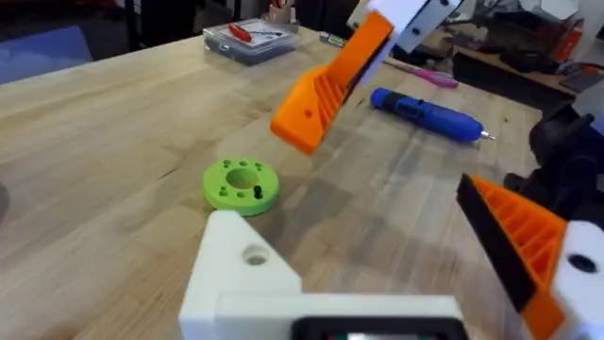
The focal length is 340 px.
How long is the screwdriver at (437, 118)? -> 25 cm
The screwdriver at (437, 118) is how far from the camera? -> 61 cm
